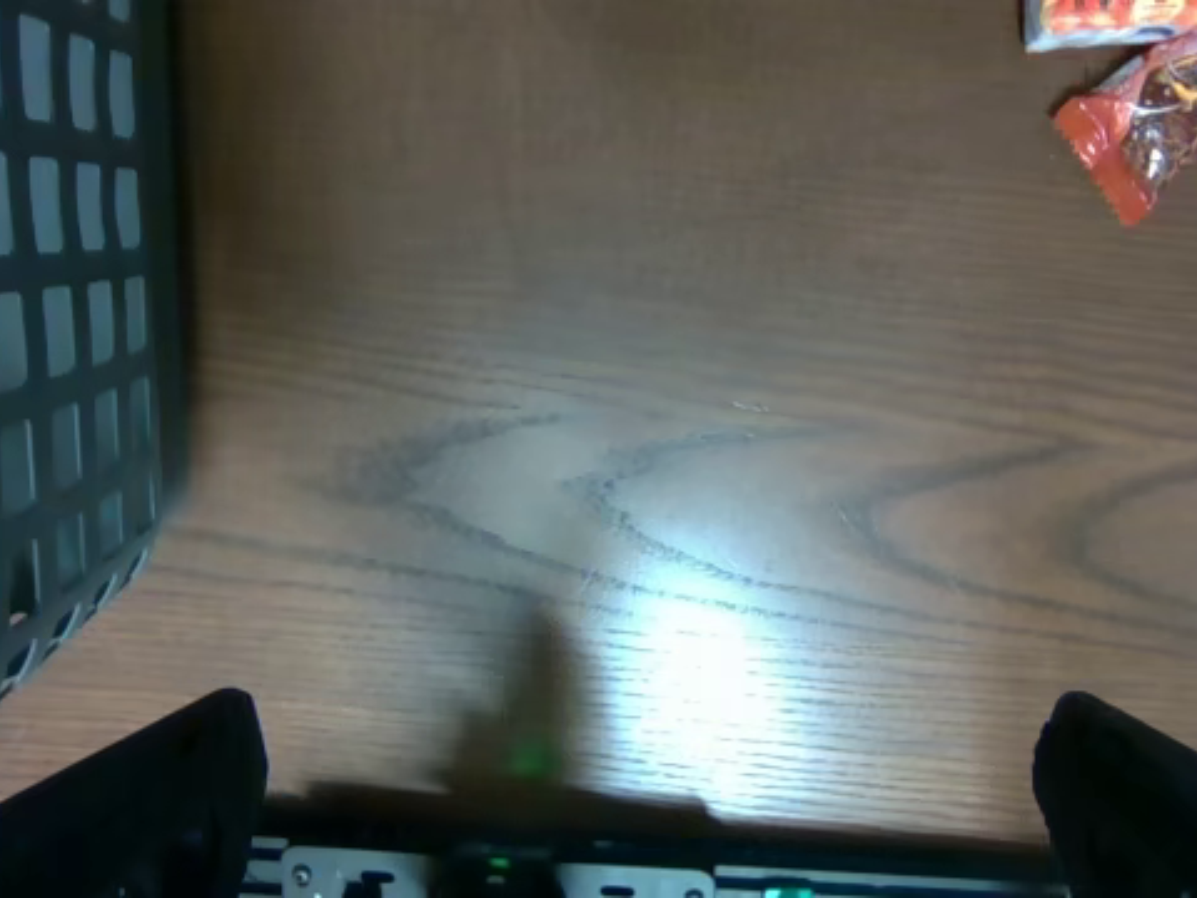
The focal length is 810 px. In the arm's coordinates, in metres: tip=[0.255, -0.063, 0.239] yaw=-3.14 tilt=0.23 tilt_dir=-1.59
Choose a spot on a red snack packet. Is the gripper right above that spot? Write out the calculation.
Red snack packet: at (1135, 125)
Going straight down, the gripper lands at: (640, 395)
Error right in the picture ≈ 0.183 m
Error up in the picture ≈ 0.106 m
Picture right, in the arm's axes = (cos(yaw), sin(yaw)) = (cos(-3.14), sin(-3.14)) = (-1.000, -0.002)
Picture up, in the arm's axes = (-sin(yaw), cos(yaw)) = (0.002, -1.000)
Move = error right * picture right + error up * picture up = 0.183 * (-1.000, -0.002) + 0.106 * (0.002, -1.000) = (-0.183, -0.106) m
Goal = tip + move = (0.255, -0.063) + (-0.183, -0.106) = (0.072, -0.169) m
Length of the move = sqrt((-0.183)^2 + (-0.106)^2) = 0.211 m
Lined up (within 0.02 m)? 0.211 >= 0.02, so no
